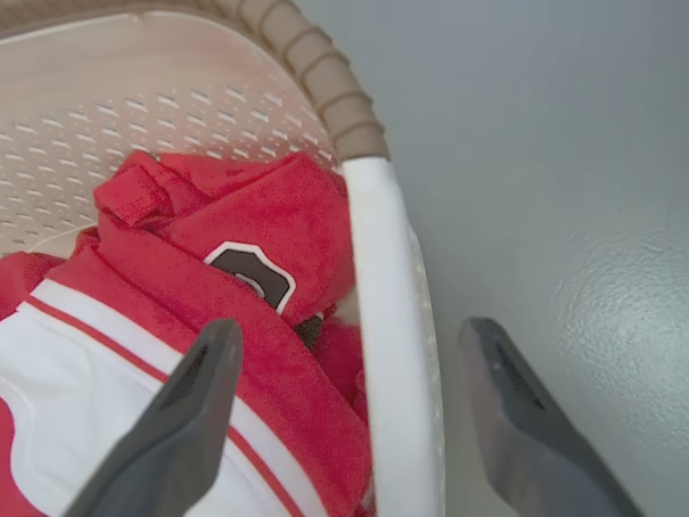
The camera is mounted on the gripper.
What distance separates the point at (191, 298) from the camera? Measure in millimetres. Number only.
187

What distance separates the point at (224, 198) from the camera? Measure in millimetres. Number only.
197

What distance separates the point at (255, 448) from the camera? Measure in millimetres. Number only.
168

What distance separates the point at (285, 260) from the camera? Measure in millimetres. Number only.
196

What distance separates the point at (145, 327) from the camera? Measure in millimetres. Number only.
181

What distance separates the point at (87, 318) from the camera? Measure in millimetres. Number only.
184

